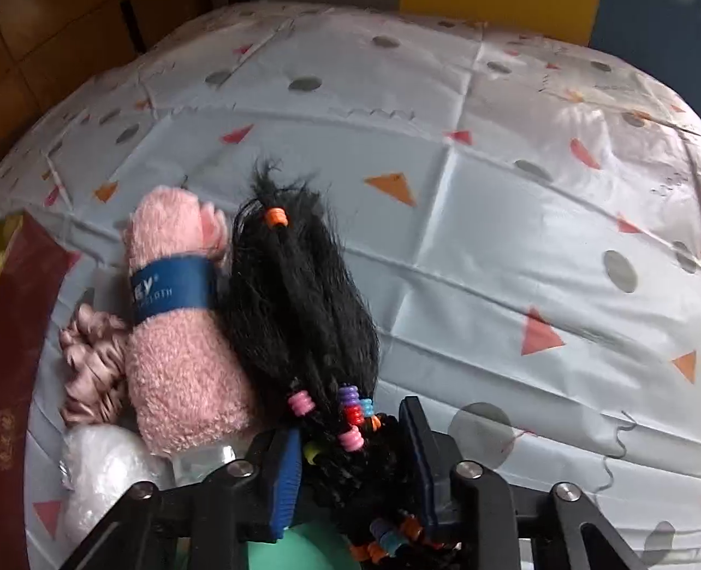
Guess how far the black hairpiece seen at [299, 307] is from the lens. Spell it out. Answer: ten centimetres
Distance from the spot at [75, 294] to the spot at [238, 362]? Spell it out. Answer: fifteen centimetres
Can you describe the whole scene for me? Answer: Two dark gripper jaws reach in from the bottom of the view towards a bundle of black hair with bright beads. To its left are a fluffy pink rolled towel with a blue band, a shiny pink scrunchie and something white in clear plastic, with something green partly visible below. They all rest on a pale, creased covering printed with grey dots, red and orange triangles and squiggles.
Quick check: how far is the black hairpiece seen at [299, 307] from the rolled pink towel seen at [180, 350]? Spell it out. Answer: five centimetres
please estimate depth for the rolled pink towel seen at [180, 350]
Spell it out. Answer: ten centimetres
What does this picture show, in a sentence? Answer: A gripper is reaching over a bundle of black hair decorated with colourful beads, which lies beside a rolled pink towel and other small items on a patterned surface.
